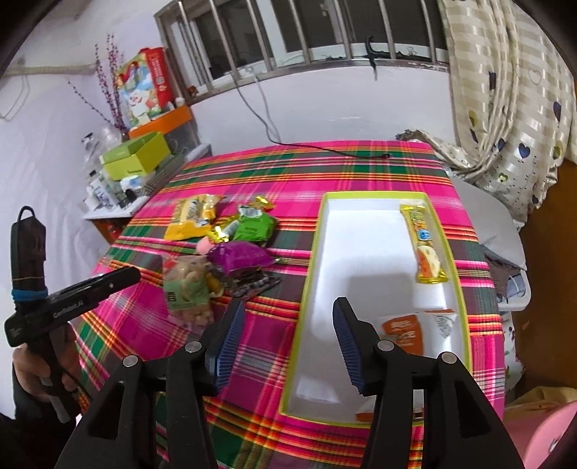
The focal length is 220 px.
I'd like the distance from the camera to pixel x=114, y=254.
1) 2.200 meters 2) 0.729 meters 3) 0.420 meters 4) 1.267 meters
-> 3
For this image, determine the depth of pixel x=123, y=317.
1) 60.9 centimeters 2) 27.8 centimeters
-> 2
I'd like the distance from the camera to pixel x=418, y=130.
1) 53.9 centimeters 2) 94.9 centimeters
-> 1
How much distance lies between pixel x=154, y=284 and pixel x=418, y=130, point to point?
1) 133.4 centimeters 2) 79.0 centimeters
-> 2
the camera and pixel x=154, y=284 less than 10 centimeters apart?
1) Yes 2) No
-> 2
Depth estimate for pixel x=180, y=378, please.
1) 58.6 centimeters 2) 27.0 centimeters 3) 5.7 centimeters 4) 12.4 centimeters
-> 3
